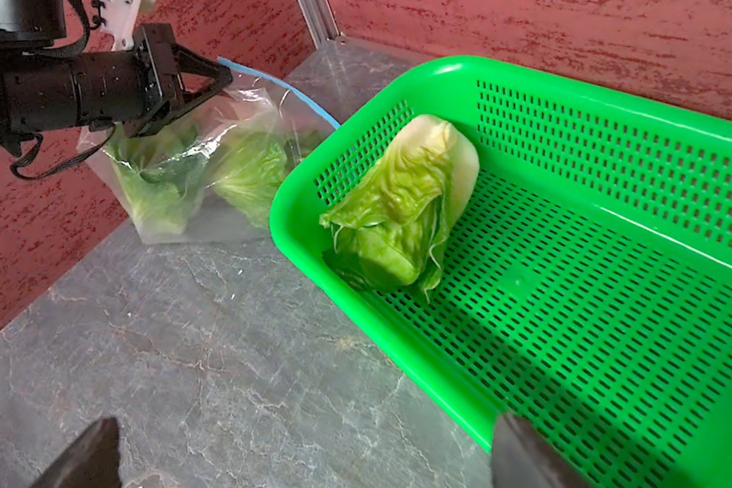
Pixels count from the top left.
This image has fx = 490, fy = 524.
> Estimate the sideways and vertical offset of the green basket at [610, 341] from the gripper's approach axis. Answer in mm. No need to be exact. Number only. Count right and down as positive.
227, 174
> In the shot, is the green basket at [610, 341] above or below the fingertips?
above
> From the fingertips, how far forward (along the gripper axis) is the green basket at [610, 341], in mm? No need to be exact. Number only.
207
